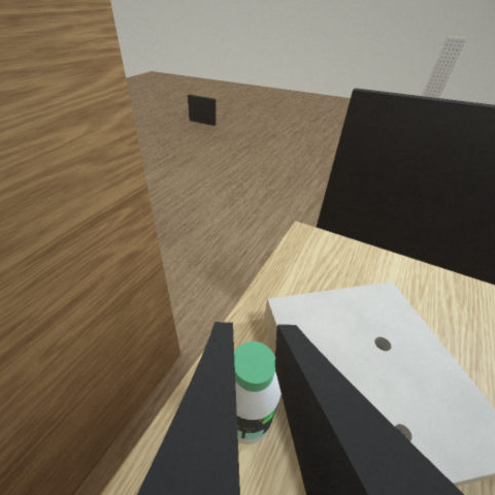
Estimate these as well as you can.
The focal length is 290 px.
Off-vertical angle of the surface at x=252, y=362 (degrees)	90°
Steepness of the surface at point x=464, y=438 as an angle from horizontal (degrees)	0°
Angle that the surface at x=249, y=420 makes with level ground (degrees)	90°
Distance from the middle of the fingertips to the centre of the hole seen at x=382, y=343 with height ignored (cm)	17.0 centimeters
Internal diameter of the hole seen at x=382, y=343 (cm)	1.5 centimeters
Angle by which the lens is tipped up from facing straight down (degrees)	49°
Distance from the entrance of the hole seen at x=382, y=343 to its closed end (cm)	1.5 centimeters
